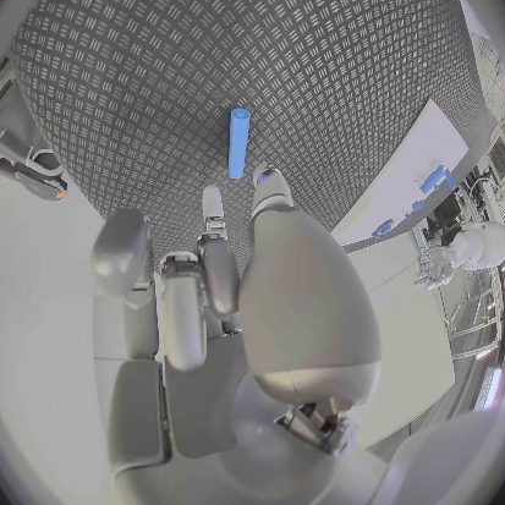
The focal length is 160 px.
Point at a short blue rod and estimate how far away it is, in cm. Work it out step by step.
Location: (239, 142)
Edges: (237, 178), (240, 108)
Size in the image = sqrt((240 - 237)^2 + (178 - 108)^2) = 70 px
Real size: about 5.1 cm
Depth = focal length * real size / size in the image = 160 * 5.1 / 70 = 11.7 cm
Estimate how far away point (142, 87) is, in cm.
7.7
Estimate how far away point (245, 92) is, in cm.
10.2
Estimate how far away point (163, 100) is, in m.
0.09
